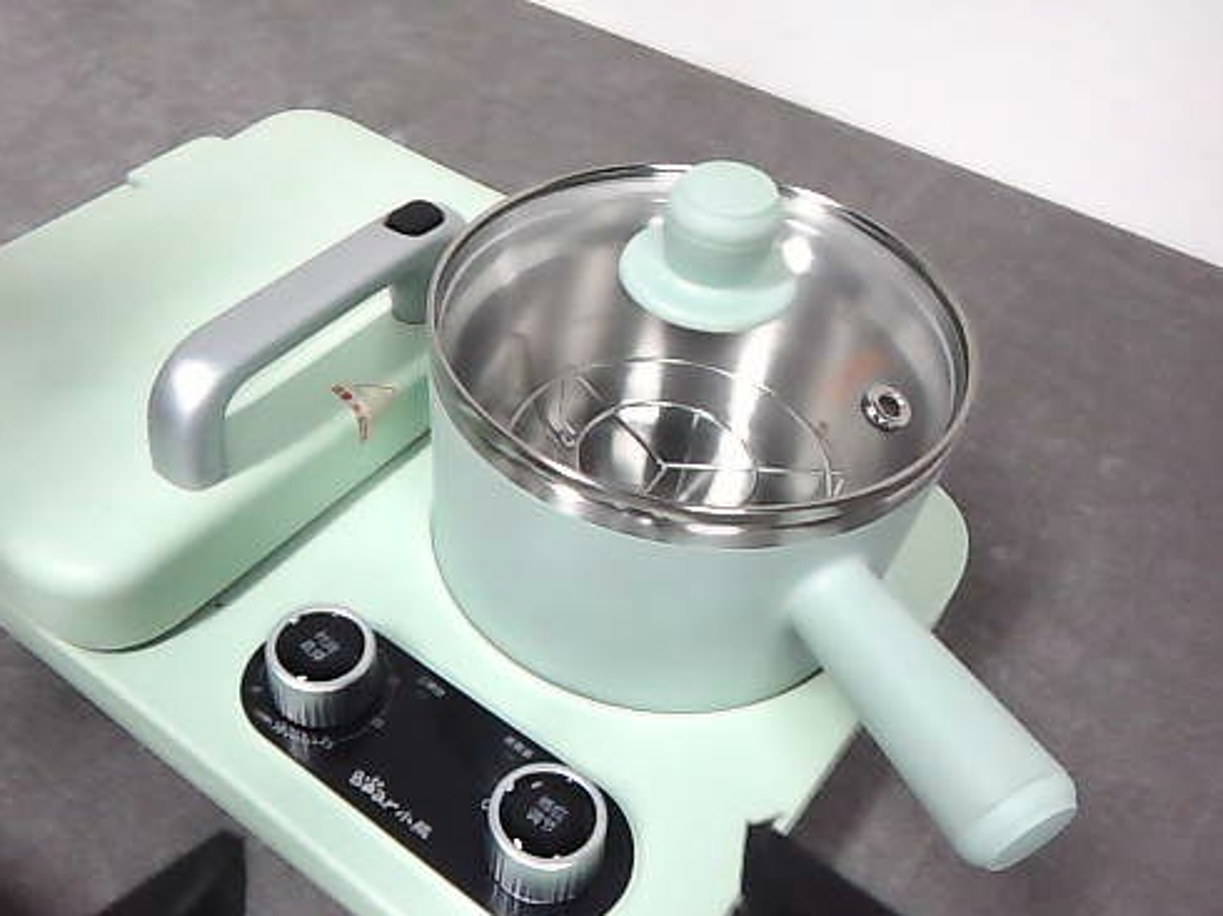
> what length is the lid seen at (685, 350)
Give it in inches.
~6.1 in
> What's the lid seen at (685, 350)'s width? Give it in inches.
~4.0 in
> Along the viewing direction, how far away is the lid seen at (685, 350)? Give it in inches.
~12.5 in
